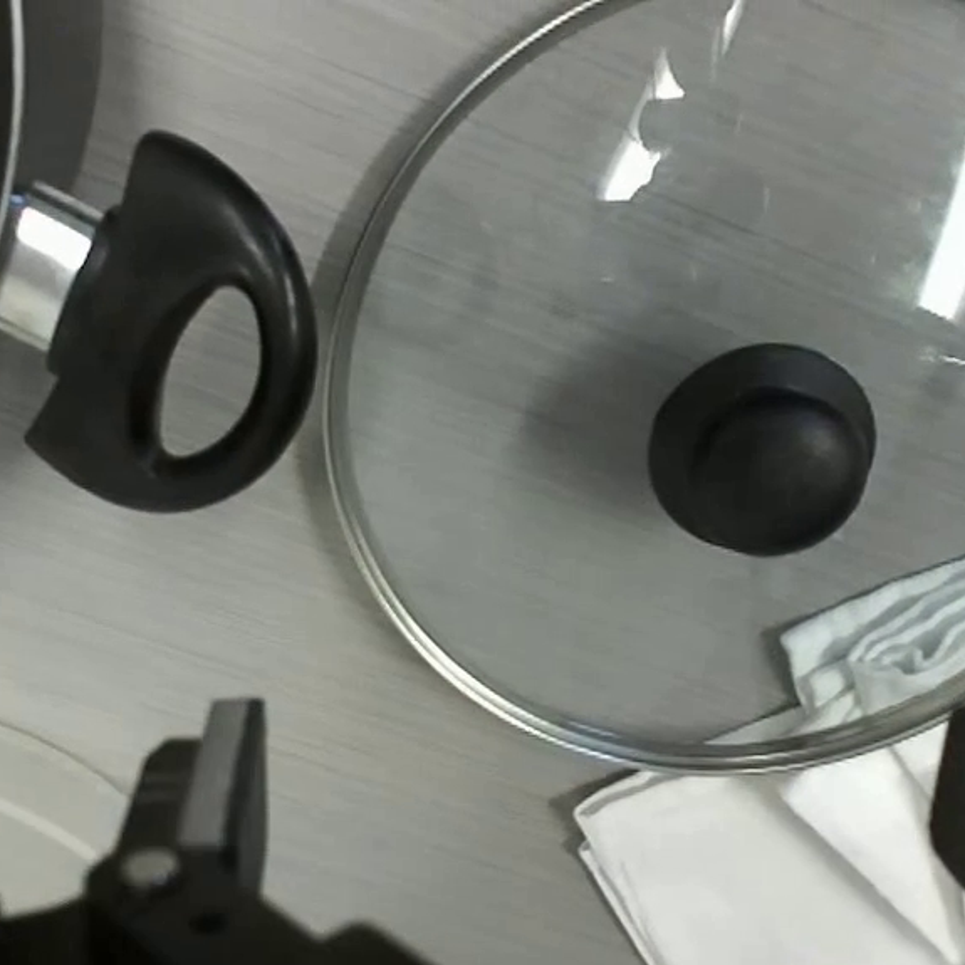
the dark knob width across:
0.05 m
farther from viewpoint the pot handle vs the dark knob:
The dark knob
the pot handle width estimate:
0.06 m
